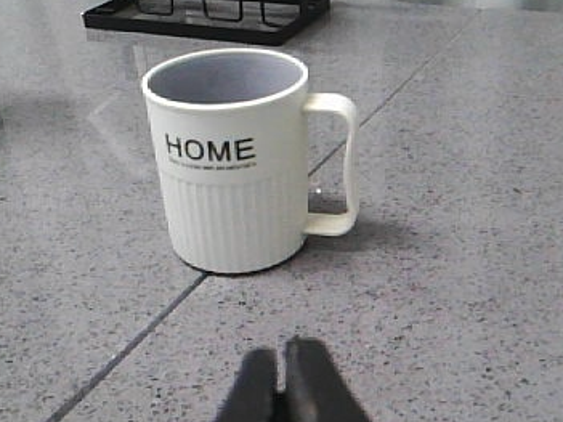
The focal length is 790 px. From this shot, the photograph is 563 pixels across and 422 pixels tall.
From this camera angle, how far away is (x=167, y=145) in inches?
14.81

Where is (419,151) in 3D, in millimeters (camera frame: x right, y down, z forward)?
(91, -39, 521)

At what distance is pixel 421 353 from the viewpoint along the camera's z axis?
350 millimetres

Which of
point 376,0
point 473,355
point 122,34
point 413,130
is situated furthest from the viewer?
point 376,0

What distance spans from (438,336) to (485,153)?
190 mm

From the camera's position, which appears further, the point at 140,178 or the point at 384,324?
the point at 140,178

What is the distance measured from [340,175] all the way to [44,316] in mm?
202

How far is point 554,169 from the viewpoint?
488mm

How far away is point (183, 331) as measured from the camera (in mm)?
372

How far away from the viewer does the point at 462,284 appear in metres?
0.392

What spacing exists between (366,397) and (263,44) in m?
0.460

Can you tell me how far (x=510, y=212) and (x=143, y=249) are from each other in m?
0.207

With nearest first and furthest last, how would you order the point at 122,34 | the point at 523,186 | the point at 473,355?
the point at 473,355
the point at 523,186
the point at 122,34

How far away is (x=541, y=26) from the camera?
0.718 meters

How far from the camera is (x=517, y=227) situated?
0.433 m

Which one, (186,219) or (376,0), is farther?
(376,0)

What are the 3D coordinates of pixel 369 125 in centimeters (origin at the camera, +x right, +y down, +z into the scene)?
(6.3, -6.1, 56.0)

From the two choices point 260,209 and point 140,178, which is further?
point 140,178

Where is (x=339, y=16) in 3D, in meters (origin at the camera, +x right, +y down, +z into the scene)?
(0.057, -0.193, 0.782)

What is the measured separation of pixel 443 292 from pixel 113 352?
6.29 inches

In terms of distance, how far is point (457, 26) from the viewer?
73.6 cm

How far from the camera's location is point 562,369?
337 mm

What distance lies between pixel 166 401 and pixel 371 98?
33.5 centimetres
